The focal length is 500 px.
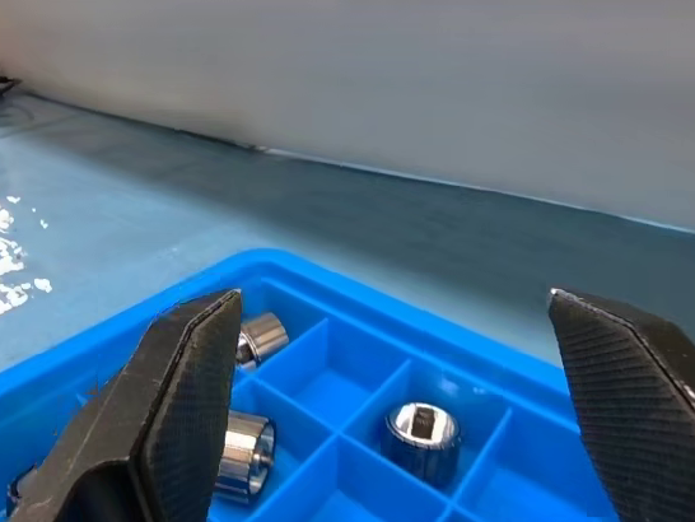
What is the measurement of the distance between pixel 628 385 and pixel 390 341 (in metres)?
0.168

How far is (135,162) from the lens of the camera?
61.6 cm

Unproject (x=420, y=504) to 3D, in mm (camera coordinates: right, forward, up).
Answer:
(26, 180, -88)

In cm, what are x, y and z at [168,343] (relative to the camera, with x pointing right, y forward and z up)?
(-2.7, 7.4, -1.2)

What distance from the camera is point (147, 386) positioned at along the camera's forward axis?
0.066 metres

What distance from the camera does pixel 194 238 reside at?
1.440 ft

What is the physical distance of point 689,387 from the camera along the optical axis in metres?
0.067

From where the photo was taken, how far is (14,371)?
0.637 feet

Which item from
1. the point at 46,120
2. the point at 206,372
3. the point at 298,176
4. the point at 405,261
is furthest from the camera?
the point at 46,120

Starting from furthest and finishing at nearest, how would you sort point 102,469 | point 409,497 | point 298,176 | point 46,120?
point 46,120 > point 298,176 > point 409,497 > point 102,469

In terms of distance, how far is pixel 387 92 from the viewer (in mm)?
512

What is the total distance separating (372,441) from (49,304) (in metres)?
0.259

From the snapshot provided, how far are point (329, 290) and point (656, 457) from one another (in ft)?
0.654

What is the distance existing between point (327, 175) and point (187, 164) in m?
0.177

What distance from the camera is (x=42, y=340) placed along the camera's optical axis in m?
0.311

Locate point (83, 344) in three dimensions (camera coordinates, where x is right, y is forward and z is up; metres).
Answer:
(-0.114, 0.211, -0.036)

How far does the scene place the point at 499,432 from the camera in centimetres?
20.3

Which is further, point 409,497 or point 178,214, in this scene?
point 178,214

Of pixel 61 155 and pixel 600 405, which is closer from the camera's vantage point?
pixel 600 405

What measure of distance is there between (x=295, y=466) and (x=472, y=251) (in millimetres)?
261

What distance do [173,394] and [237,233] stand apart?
39.1cm

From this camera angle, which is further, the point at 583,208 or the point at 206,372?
the point at 583,208

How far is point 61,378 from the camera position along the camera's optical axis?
20.1cm
